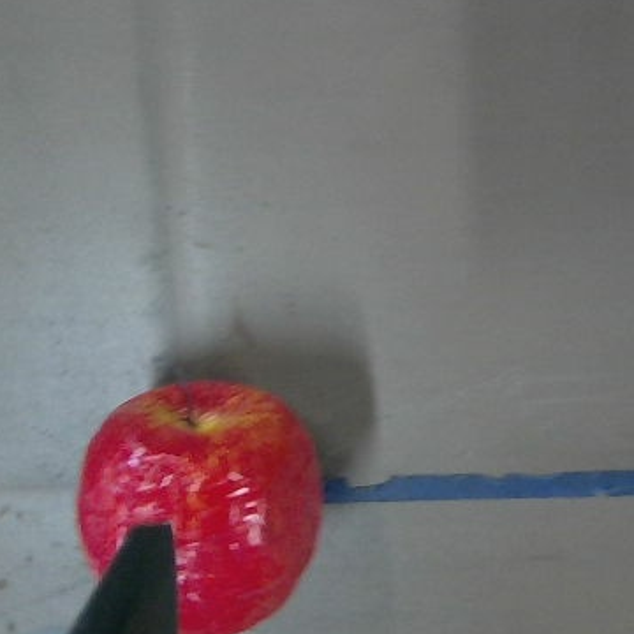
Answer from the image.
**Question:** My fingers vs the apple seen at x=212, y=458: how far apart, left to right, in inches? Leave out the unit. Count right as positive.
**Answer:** -2.2

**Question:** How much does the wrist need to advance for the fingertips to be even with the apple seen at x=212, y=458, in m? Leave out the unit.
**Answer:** 0.078

